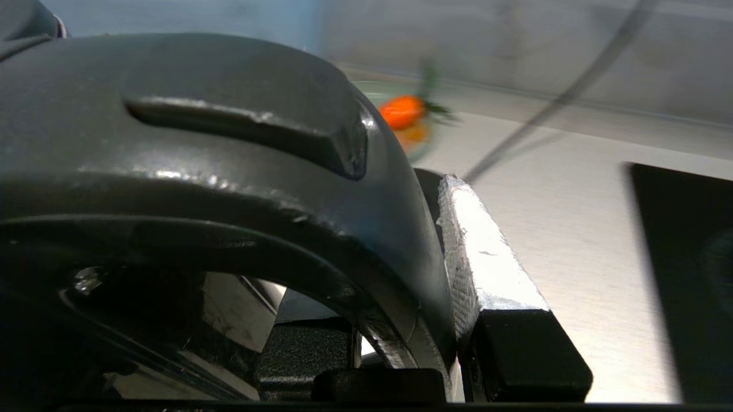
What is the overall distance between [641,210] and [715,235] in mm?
80

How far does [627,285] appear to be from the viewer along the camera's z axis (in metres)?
0.403

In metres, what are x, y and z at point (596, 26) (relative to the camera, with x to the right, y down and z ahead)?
(0.277, -0.224, 0.445)

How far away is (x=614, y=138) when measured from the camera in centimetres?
53.4

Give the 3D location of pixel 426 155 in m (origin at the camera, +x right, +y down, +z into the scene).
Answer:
(0.089, -0.083, 0.562)

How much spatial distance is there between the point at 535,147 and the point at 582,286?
0.775 feet

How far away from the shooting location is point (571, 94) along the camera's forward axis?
1.664 ft

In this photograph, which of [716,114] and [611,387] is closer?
[611,387]

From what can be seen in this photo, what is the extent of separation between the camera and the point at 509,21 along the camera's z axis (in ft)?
1.527

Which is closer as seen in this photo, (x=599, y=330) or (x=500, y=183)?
(x=599, y=330)

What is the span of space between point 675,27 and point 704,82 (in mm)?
87

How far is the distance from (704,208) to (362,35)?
1.657 feet

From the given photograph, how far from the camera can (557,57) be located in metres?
0.481

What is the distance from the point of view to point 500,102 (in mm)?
541

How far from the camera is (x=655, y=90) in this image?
1.570 feet

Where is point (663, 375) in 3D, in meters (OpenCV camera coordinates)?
(0.273, 0.151, 0.339)

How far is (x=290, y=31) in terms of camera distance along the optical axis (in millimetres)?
532

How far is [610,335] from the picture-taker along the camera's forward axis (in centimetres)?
36.6

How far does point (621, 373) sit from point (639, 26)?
39.1 cm

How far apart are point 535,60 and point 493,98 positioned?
72mm

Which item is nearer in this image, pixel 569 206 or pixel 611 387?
pixel 611 387
